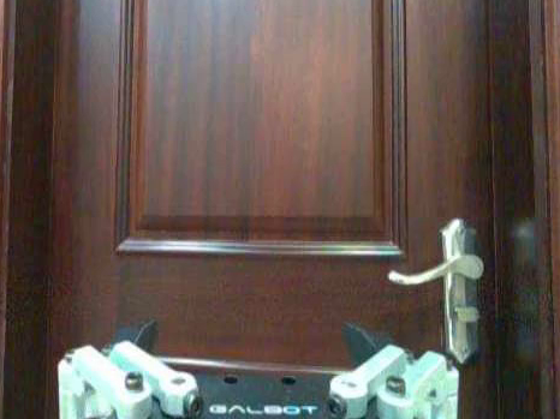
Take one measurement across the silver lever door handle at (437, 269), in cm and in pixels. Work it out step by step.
True size: about 12.1 cm
Edge pixels: (388, 274), (484, 265)
Size in pixels = sqrt((484 - 388)^2 + (274 - 265)^2) = 96 px
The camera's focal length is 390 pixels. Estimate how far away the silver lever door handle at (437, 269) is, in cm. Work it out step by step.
Distance from the camera = focal length * true size / size in pixels = 390 * 12.1 / 96 = 49.2 cm
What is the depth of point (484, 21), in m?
0.566
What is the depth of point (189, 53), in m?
0.641
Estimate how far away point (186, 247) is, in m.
0.626
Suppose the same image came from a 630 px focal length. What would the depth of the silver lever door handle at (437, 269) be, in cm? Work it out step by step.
Distance from the camera = focal length * true size / size in pixels = 630 * 12.1 / 96 = 79.4 cm
